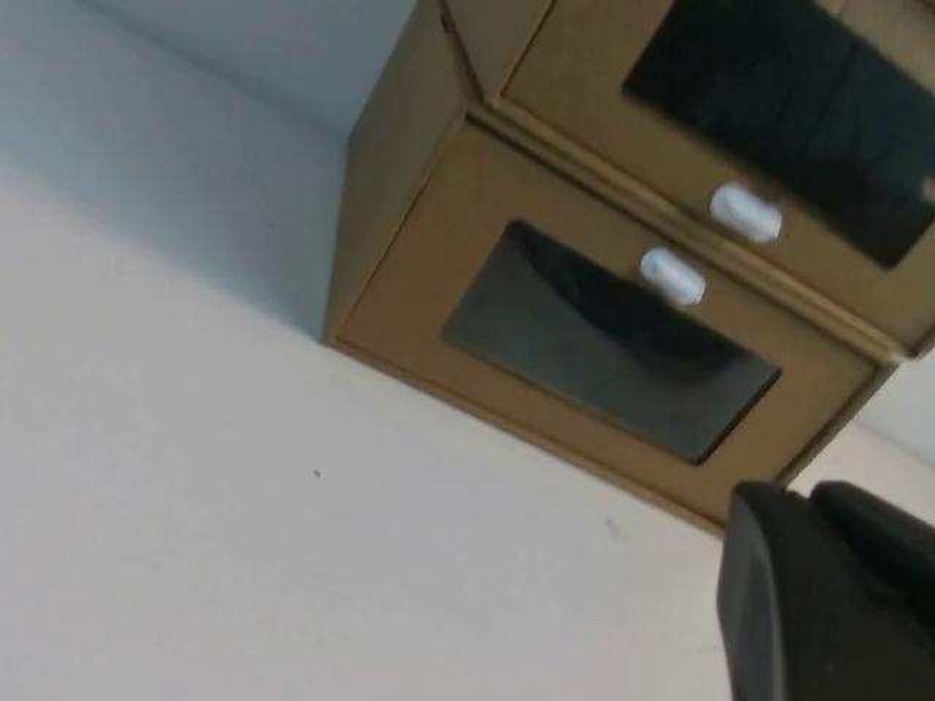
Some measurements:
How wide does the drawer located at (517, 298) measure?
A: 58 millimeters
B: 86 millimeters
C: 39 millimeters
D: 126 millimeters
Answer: D
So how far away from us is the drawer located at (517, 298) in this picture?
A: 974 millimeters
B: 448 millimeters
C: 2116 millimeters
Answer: B
